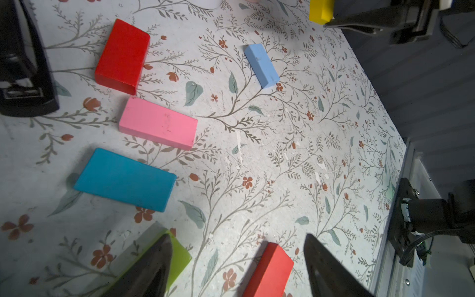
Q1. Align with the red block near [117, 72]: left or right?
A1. left

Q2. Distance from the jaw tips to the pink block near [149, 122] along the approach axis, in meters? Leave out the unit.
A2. 0.075

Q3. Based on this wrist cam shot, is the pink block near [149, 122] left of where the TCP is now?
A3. Yes.

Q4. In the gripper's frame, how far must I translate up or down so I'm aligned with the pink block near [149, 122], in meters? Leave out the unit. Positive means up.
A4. 0.042

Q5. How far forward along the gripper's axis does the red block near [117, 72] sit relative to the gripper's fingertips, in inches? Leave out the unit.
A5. 3.6

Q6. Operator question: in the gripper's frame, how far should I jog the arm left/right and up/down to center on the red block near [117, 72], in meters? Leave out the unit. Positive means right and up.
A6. -0.101, 0.078

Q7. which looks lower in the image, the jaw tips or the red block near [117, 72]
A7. The jaw tips.

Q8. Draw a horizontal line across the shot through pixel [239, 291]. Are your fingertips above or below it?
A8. Above.

